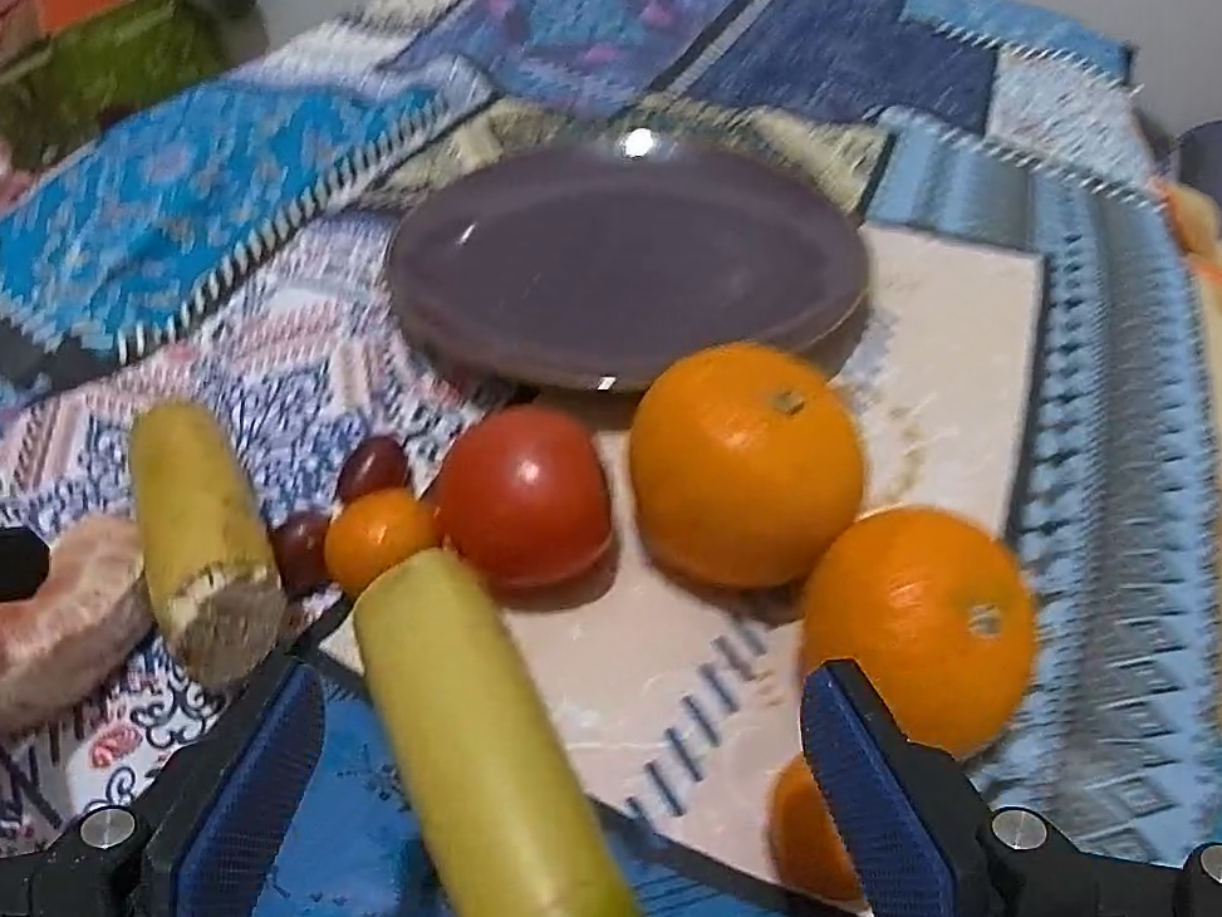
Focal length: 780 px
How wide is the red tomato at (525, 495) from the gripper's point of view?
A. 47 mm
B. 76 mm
A
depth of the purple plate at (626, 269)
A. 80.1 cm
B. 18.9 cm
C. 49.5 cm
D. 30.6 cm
D
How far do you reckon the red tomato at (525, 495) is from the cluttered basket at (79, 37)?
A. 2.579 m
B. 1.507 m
B
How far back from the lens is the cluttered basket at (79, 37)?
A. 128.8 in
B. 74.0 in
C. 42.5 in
C
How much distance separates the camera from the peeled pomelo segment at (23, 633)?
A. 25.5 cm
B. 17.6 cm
B
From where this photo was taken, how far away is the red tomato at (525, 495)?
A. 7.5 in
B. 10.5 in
A
